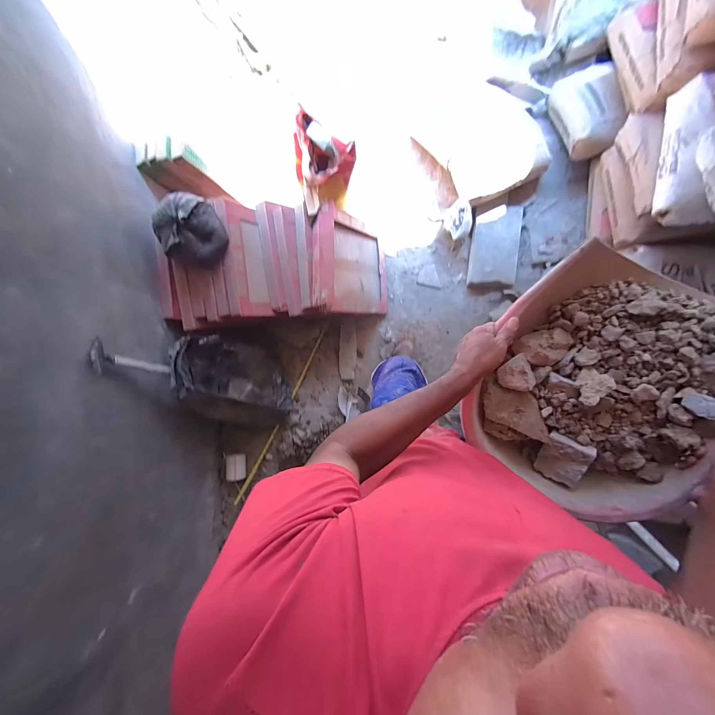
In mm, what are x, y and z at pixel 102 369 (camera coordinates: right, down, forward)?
(-704, 33, 854)

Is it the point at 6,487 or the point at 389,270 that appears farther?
the point at 389,270

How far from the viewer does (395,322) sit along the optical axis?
150.2 cm

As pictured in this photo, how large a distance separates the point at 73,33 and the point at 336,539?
2.067 m

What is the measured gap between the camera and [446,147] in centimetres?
136.7

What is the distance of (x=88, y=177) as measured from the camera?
880mm

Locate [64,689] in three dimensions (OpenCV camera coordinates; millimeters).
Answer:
(-711, 805, 750)

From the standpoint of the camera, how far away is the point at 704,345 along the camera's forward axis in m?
0.482

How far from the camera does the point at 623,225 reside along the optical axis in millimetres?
1130

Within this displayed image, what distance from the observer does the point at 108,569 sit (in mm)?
882

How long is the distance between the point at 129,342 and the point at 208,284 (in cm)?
31.2

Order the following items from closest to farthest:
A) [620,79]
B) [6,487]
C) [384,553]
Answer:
[384,553] < [6,487] < [620,79]

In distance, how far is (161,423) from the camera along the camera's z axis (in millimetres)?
1146

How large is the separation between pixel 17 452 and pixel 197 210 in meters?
0.792

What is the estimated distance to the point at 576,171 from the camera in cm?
129.1

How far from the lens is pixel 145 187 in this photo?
3.571 feet

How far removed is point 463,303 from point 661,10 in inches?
39.78

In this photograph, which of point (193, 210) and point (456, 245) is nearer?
point (193, 210)

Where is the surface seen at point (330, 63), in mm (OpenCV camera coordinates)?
(-133, -1441, 1515)

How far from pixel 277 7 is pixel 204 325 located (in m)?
1.702

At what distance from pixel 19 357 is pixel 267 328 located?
2.425 feet

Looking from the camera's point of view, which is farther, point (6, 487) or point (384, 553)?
point (6, 487)

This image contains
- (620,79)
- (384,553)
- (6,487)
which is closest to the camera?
(384,553)
